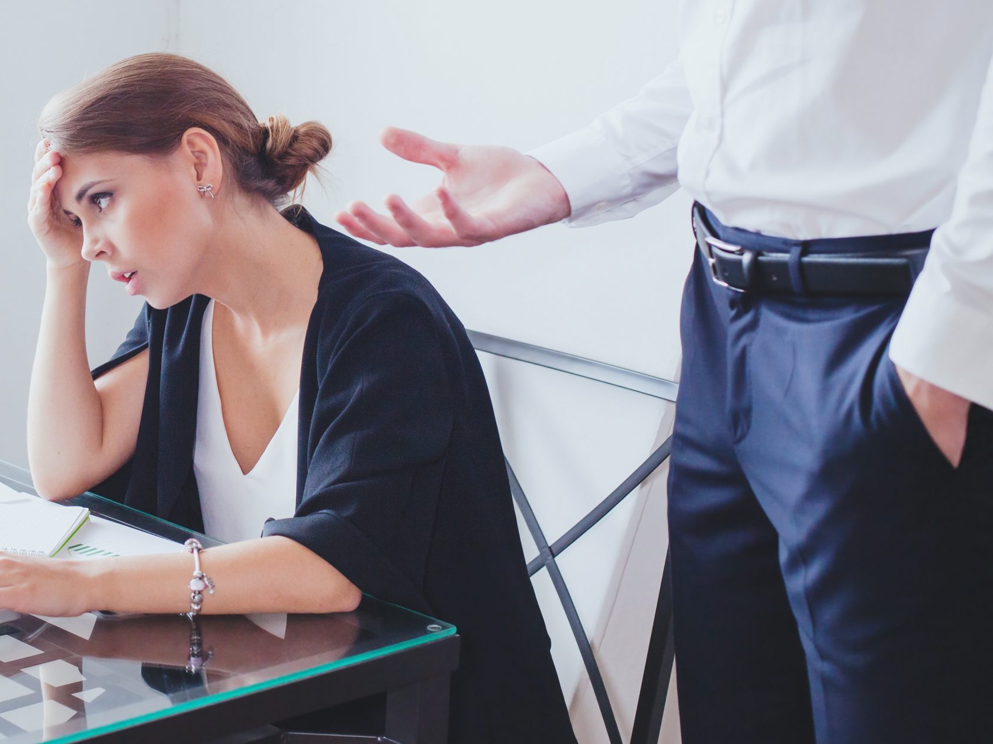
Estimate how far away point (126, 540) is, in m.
2.865
